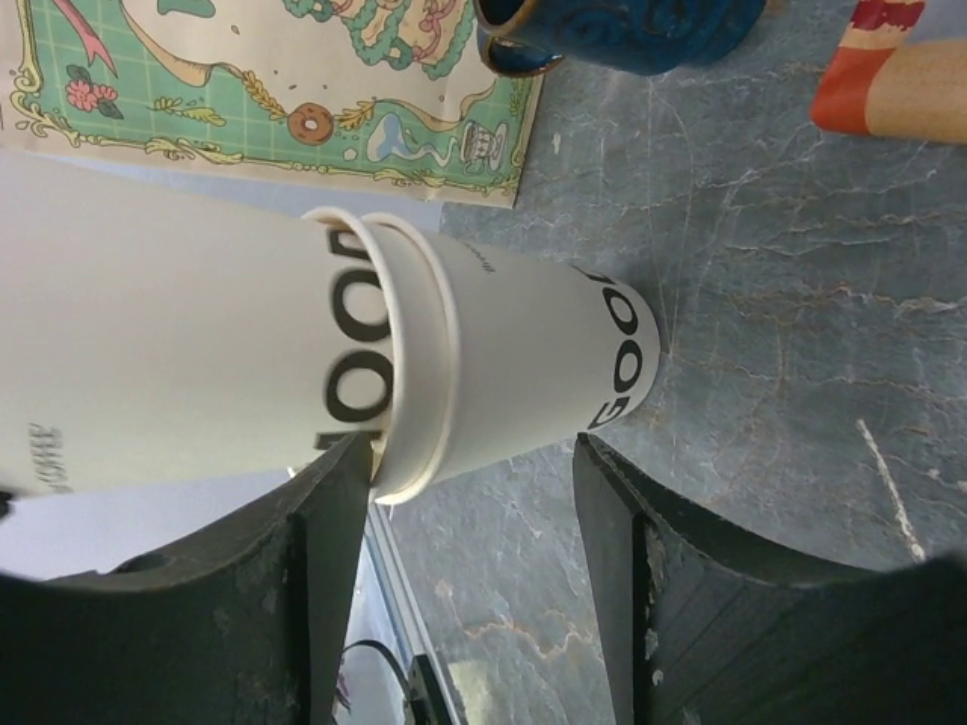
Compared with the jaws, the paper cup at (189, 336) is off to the left.
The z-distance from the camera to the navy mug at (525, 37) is 18 cm.
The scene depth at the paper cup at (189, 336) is 12 cm.
